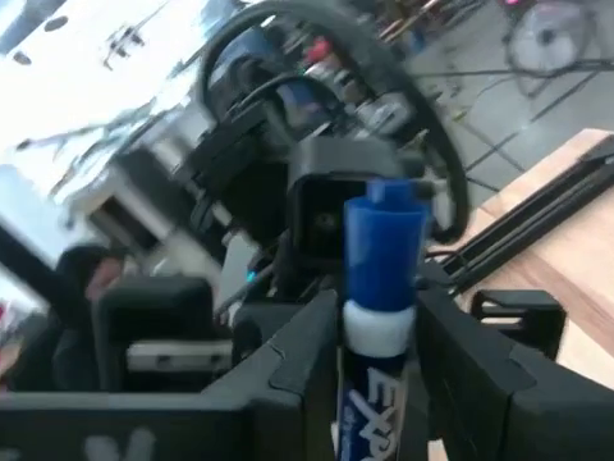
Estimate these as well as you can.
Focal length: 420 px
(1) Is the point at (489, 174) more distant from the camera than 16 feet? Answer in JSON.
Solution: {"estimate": false}
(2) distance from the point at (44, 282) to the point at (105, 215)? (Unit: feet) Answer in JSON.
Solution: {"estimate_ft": 12.1}
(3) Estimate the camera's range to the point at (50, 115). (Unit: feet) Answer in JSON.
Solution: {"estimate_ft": 12.2}
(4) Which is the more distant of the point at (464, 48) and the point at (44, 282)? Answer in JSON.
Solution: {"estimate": "point at (464, 48)"}
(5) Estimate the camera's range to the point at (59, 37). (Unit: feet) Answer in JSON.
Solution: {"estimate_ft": 11.6}
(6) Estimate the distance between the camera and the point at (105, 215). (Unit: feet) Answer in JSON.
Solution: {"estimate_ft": 12.8}
